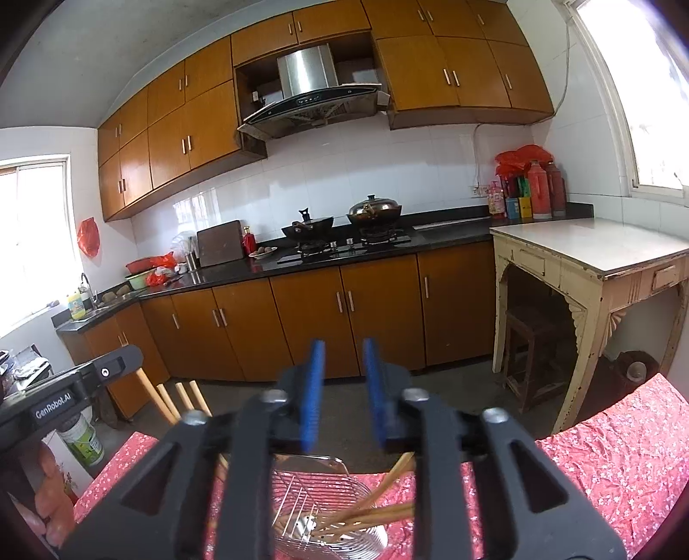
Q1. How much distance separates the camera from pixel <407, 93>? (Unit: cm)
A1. 114.7 centimeters

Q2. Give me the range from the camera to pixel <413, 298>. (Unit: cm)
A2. 128.3 centimeters

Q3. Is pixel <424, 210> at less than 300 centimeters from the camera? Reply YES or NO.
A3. YES

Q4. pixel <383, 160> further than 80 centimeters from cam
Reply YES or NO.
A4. YES

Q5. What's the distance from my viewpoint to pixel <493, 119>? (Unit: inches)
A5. 52.7 inches

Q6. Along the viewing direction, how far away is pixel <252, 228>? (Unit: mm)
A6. 1846 millimeters

